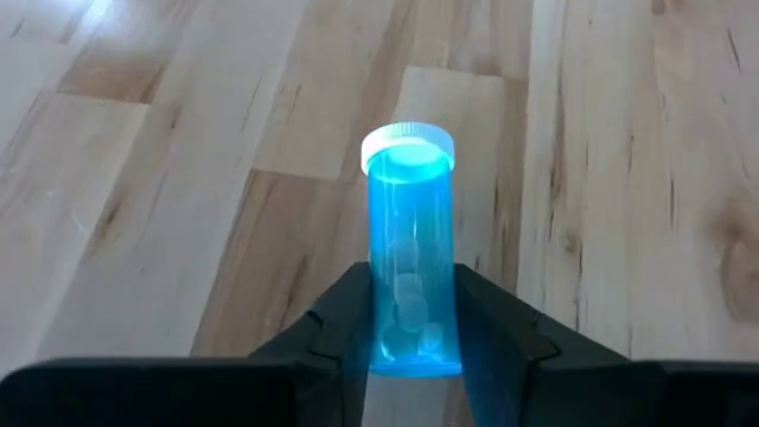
1. Verify: width of the light blue bottle at <407, 148> > 0.4 in?
Yes.
